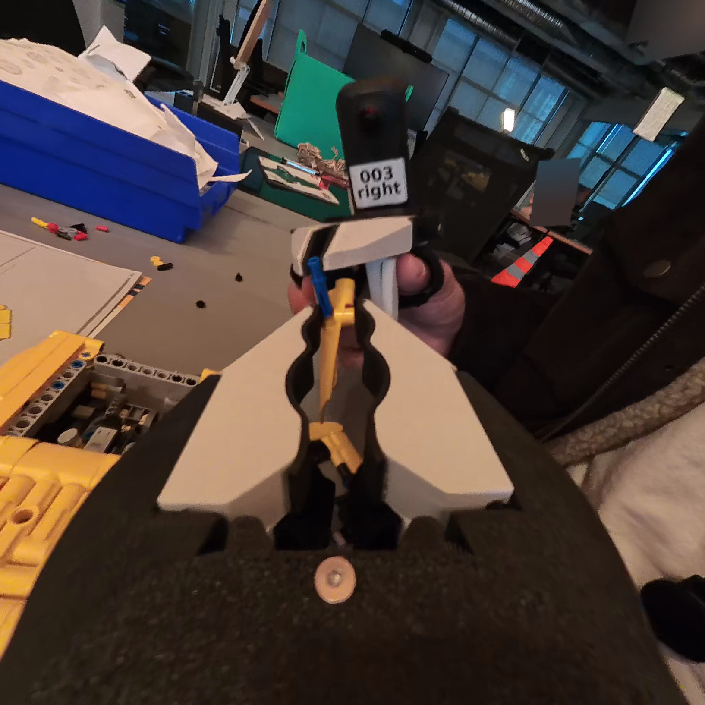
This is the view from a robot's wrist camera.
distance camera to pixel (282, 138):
1.19 m.
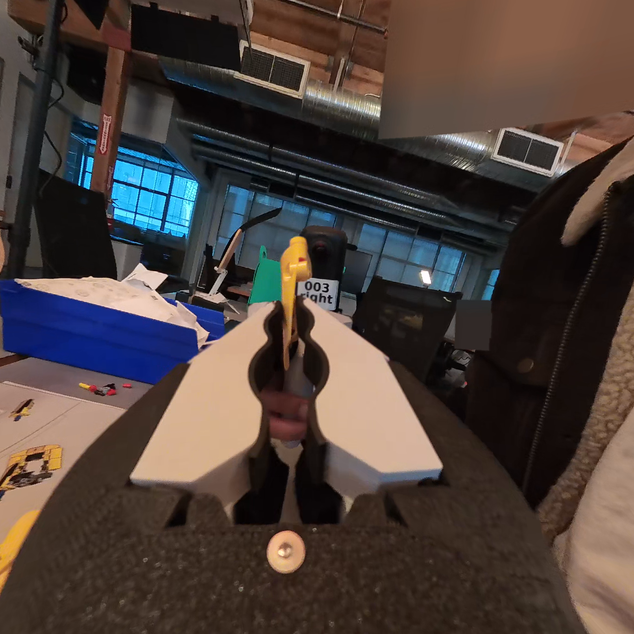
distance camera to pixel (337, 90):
3.30 m.
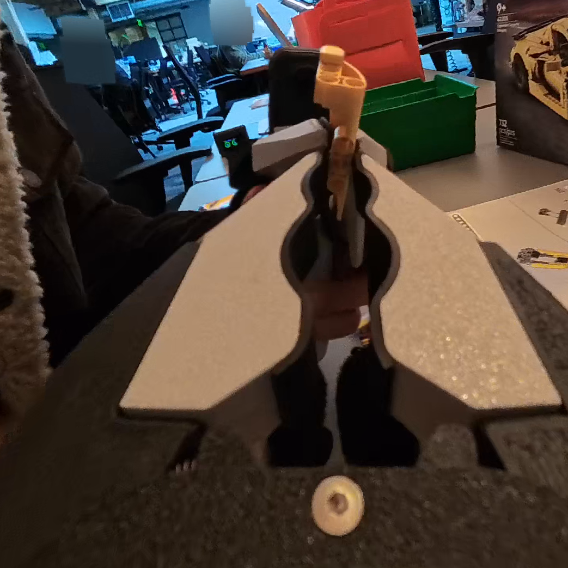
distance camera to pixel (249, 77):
3.17 m.
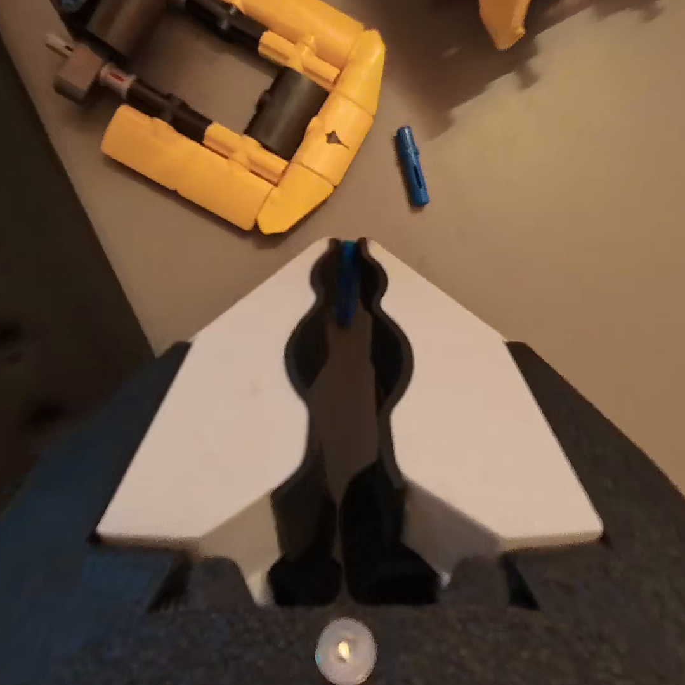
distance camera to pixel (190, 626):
0.05 m.
